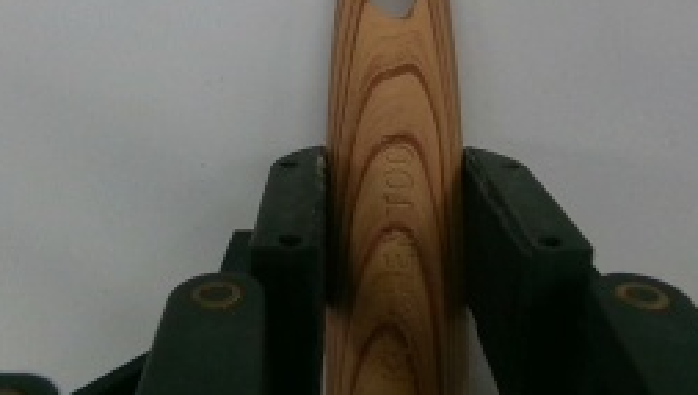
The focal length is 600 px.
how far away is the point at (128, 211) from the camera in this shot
Roughly 116 millimetres from the viewpoint.
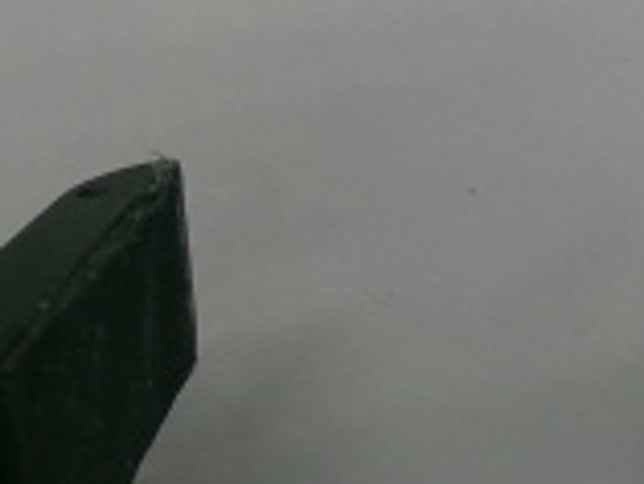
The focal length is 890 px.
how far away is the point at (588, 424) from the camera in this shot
Roughly 114 millimetres from the viewpoint.
